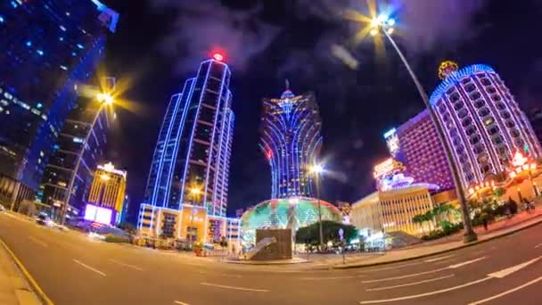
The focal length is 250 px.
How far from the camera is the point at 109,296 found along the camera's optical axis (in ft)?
24.0

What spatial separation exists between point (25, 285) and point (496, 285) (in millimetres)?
13775

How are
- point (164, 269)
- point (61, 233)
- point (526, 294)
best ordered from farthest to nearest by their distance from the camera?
point (61, 233) > point (164, 269) > point (526, 294)

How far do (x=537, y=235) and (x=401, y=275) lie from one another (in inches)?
454

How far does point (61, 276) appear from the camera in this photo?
31.0ft

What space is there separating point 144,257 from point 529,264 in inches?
824

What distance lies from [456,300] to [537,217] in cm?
2858

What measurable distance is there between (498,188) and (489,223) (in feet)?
144

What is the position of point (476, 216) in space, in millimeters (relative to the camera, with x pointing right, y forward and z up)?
(31544, 38156, -9785)

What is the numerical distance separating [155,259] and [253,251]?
11.8m

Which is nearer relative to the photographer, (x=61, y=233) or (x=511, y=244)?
(x=511, y=244)

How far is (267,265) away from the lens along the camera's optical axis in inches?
859

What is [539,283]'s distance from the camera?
663cm

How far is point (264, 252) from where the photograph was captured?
26812 mm

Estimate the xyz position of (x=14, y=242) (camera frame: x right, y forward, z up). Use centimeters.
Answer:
(-1716, 1664, -600)

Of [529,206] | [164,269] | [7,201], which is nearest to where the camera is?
[164,269]

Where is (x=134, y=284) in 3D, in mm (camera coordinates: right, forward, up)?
(-4994, 9070, -4798)

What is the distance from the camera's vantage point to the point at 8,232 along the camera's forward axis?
20.7 m

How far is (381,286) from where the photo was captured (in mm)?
8648

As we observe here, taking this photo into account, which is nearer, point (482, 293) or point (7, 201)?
point (482, 293)

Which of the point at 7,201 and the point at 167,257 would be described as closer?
the point at 167,257

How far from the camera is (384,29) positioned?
17.5 metres

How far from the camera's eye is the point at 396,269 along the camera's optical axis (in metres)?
12.1
